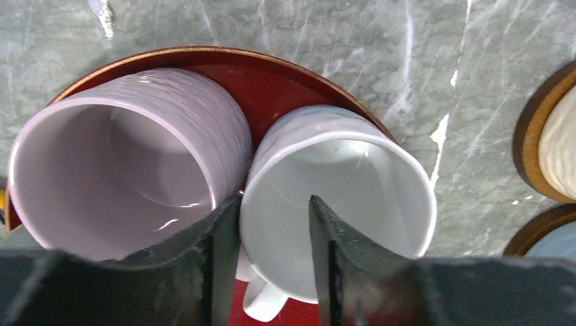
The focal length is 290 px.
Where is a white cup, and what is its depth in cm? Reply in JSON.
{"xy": [354, 176], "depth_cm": 20.2}
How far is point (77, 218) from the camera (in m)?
0.15
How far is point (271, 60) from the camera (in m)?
0.16
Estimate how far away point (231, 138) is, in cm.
15.5
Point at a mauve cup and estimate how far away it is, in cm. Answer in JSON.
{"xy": [123, 150], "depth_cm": 19.6}
